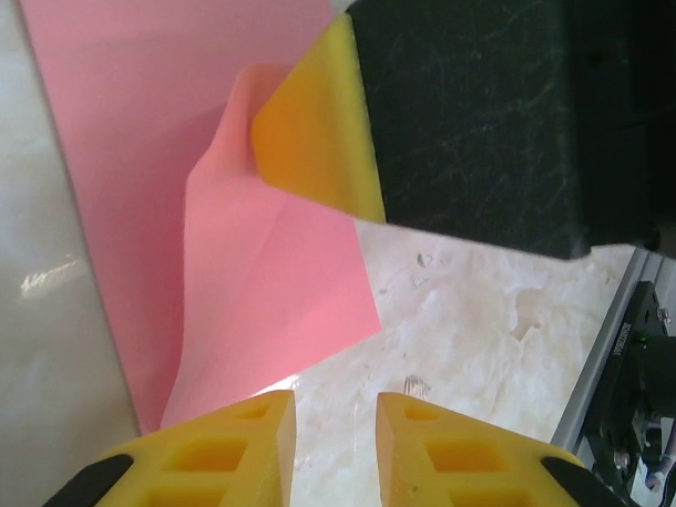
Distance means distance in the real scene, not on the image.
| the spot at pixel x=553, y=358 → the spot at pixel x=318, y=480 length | 19.1 centimeters |
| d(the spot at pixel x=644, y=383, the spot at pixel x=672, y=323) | 18.2 centimeters |
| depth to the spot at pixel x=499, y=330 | 23.4 centimeters |
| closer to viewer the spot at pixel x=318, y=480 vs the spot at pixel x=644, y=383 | The spot at pixel x=318, y=480 |
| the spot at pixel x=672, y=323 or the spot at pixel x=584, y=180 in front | The spot at pixel x=584, y=180 |
